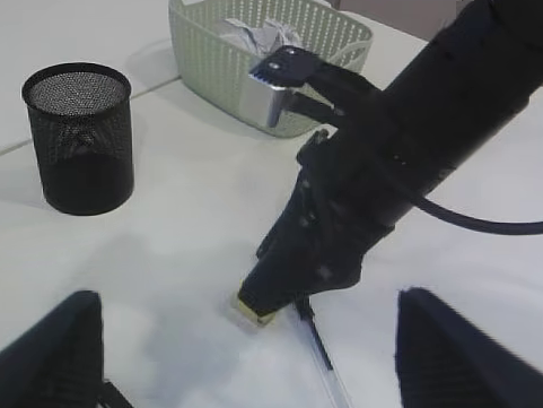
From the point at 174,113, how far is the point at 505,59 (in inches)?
16.27

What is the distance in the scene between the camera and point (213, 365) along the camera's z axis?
0.384 meters

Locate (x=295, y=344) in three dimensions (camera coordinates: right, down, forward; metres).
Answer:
(0.017, 0.100, 0.404)

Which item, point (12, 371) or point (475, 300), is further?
point (475, 300)

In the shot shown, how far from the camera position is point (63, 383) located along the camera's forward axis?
0.316ft

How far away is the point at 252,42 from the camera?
60.5 centimetres

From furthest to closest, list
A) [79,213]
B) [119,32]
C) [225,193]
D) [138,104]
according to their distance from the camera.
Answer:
[119,32]
[138,104]
[225,193]
[79,213]

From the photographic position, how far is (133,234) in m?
0.464

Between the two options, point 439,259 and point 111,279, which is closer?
point 111,279

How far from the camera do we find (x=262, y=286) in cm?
36.9

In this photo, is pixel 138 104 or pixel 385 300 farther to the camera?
pixel 138 104

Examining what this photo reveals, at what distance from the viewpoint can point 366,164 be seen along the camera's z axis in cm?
29.7

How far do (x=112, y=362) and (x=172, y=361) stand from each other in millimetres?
40

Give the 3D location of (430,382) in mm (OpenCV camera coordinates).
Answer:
(29, 32, 104)

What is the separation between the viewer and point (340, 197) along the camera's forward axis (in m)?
0.311

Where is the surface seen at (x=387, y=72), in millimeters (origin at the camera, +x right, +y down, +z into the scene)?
(153, -173, 738)

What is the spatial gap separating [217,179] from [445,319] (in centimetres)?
43.8

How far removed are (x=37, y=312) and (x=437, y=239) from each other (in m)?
0.337

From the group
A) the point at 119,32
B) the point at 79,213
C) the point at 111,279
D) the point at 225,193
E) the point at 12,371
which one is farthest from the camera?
the point at 119,32

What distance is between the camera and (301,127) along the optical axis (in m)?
0.589

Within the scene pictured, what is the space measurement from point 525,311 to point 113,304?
0.320m

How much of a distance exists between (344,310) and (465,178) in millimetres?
232

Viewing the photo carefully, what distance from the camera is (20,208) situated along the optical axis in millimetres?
469
